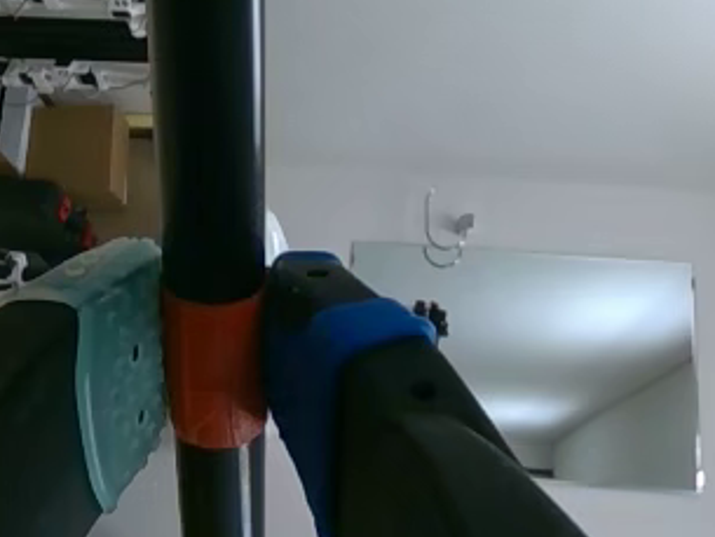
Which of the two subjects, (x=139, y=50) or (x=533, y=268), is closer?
(x=139, y=50)

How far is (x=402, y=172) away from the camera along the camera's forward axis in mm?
2664

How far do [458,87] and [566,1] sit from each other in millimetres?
404

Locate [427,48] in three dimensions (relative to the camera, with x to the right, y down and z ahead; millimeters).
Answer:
(155, -492, 2057)

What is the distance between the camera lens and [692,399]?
2.49 m

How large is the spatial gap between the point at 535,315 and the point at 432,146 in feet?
1.78

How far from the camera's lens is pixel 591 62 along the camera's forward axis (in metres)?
2.05

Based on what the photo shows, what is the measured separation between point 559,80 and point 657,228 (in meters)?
0.66

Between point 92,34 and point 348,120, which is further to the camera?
point 348,120

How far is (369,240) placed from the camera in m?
2.63

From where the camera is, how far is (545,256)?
2.59m

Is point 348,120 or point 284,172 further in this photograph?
point 284,172

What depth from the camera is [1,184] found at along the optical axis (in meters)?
2.09

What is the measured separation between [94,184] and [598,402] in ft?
4.72

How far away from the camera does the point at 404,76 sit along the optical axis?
217.5 centimetres

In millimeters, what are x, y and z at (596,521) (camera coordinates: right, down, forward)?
(614, 653, 2409)

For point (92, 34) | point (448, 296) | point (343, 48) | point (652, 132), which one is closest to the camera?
point (92, 34)

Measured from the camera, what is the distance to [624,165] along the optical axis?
8.201 feet

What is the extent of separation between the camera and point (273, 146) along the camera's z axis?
102.10 inches

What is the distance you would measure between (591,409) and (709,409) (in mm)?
297

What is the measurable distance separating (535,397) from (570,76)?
2.910 feet

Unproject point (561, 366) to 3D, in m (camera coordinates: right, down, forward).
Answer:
(0.551, 0.267, 2.534)

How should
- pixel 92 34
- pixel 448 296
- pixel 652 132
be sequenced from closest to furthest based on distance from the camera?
pixel 92 34, pixel 652 132, pixel 448 296
